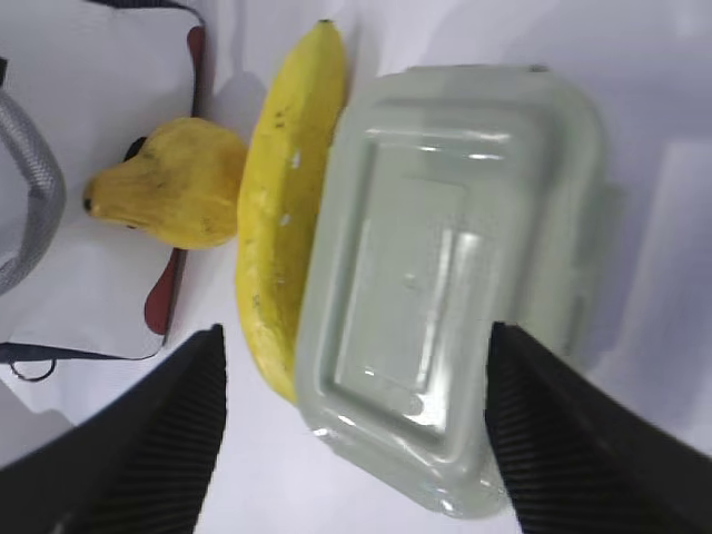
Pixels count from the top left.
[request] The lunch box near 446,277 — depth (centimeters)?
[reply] 17.3 cm
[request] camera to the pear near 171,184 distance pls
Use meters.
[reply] 0.281 m
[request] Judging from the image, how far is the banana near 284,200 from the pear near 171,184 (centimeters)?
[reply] 6.2 cm
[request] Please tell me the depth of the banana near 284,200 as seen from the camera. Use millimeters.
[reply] 265 mm
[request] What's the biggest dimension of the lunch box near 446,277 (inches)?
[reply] 5.6 in
